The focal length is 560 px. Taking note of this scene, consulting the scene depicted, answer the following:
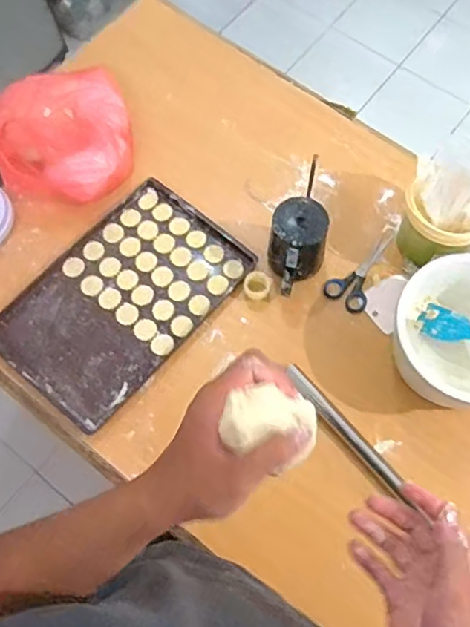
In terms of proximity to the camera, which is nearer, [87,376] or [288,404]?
[288,404]

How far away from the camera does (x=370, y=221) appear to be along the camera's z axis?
0.928 m

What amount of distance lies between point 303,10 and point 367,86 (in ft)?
1.426

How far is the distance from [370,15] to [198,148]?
156.6cm

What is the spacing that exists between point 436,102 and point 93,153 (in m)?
1.538

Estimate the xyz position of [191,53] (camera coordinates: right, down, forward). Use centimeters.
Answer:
(-7.9, -47.4, 103.5)

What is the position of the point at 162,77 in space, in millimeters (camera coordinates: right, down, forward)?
(-130, -429, 1033)

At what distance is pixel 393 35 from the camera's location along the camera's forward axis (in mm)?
2120

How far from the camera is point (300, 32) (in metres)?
2.147

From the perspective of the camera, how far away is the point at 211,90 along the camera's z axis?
1.022 m

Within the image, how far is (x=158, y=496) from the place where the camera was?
379mm

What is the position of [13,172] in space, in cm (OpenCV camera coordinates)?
(-35.6, -22.7, 91.9)

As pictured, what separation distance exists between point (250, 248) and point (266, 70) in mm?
374

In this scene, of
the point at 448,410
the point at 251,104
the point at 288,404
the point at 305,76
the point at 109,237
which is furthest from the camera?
the point at 305,76

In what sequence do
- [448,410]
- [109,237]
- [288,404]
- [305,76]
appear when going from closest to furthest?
[288,404]
[448,410]
[109,237]
[305,76]

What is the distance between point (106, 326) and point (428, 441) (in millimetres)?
509

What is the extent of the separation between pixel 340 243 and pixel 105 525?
64.2 centimetres

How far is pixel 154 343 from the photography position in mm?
846

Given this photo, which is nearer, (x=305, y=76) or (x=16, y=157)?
(x=16, y=157)

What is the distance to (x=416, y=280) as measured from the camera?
753mm

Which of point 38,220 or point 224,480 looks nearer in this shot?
point 224,480

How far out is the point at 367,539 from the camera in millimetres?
462

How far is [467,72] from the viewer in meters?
2.032
